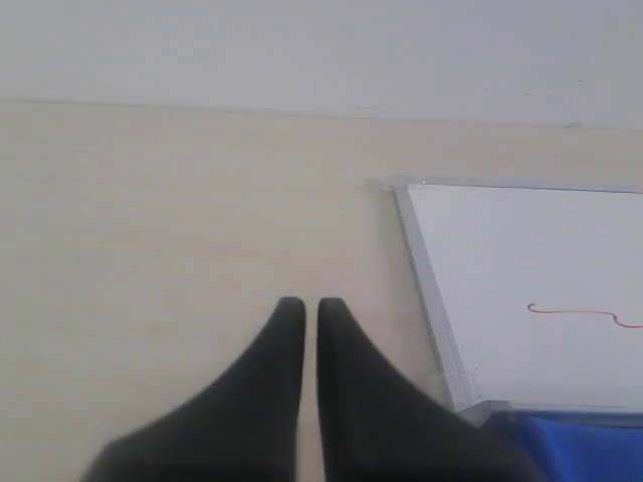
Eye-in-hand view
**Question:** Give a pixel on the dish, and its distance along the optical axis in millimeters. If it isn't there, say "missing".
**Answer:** missing

**Question:** Work out how far the blue cloth is from the camera's viewpoint. In millimeters, please. Tell me briefly. If it isn't there, say "missing".
**Answer:** Estimated at 248 mm.

